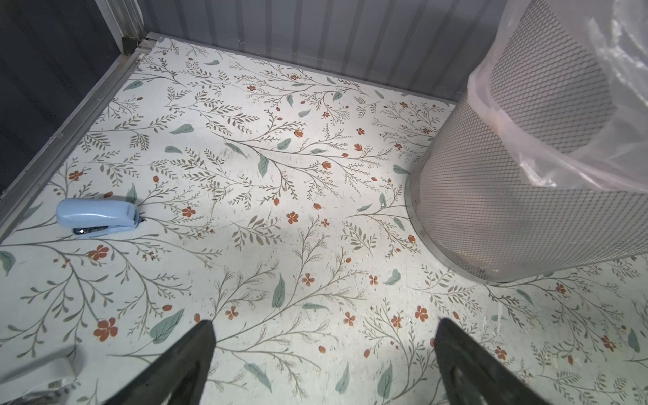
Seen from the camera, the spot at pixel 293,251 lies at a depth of twenty-nine centimetres.
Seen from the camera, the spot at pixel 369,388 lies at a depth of twenty-three centimetres.
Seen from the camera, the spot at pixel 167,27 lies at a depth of forty-seven centimetres.
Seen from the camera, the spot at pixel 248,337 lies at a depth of twenty-three centimetres.
